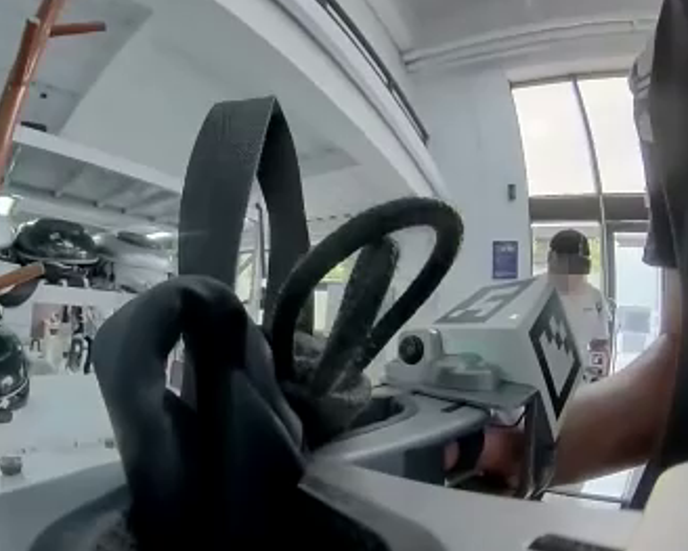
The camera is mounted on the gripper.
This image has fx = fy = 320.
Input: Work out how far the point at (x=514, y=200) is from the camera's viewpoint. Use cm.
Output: It's about 446 cm away.
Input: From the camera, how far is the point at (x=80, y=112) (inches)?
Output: It's roughly 71 in from the lens.
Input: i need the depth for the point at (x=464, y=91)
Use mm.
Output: 4727 mm or so.
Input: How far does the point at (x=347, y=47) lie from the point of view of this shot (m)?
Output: Depth: 1.93 m.
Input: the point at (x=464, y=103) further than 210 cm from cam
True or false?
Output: true
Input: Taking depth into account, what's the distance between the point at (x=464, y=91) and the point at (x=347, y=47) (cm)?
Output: ~360 cm
